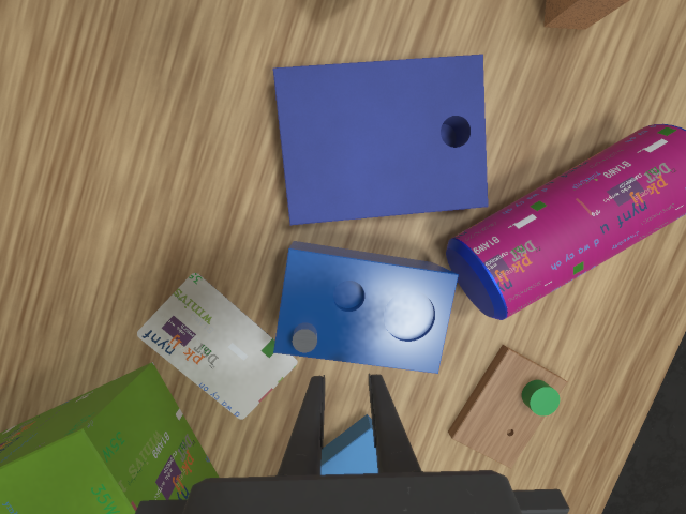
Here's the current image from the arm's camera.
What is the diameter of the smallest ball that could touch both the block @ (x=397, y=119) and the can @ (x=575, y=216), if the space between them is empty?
5 millimeters

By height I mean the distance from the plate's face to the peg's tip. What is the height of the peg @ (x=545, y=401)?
10 millimeters

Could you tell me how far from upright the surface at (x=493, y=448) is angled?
90 deg

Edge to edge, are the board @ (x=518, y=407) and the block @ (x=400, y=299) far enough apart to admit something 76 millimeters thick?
no

